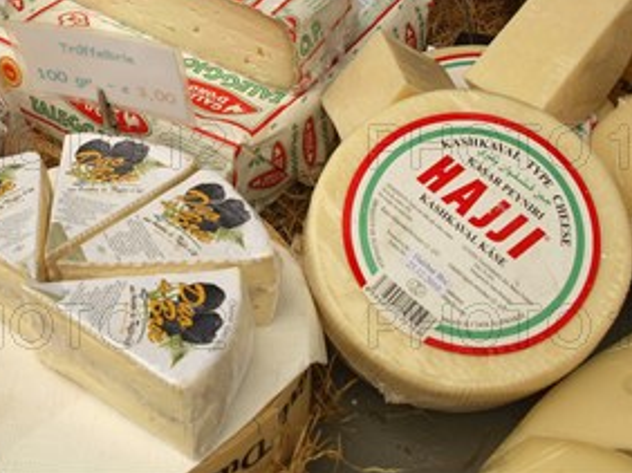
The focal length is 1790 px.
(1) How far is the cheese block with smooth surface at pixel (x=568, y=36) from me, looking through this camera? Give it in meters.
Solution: about 1.023 meters
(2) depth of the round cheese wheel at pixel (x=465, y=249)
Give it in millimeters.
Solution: about 952 millimeters
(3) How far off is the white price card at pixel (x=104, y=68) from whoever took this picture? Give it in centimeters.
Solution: about 102.7 centimeters
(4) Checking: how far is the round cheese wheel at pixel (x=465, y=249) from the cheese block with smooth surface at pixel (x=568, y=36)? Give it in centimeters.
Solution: about 15.2 centimeters
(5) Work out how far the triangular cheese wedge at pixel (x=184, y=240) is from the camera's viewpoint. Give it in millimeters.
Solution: about 927 millimeters
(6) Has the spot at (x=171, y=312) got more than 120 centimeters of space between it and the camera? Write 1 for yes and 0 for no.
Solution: 0
